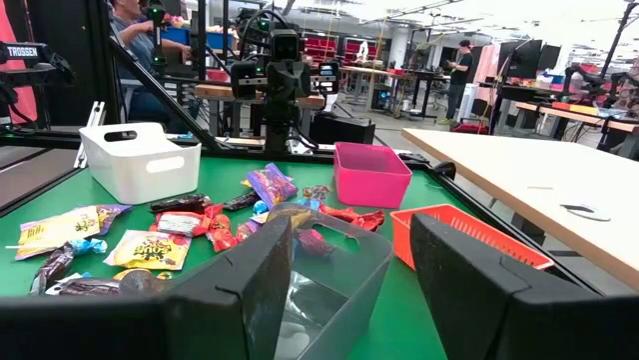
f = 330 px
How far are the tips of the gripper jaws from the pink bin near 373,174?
44.6 centimetres

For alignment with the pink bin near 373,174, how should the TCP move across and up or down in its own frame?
right by 8.0 centimetres; down by 12.9 centimetres

